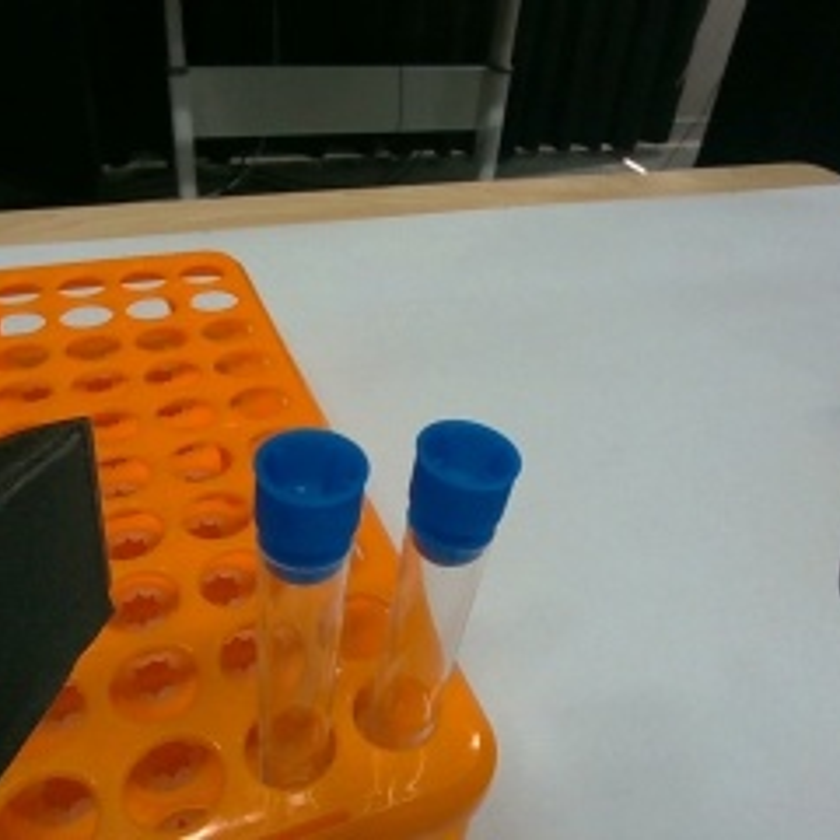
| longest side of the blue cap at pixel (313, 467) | 0.022 m. |
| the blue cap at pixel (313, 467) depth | 0.108 m. |
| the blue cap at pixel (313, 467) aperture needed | 0.014 m. |
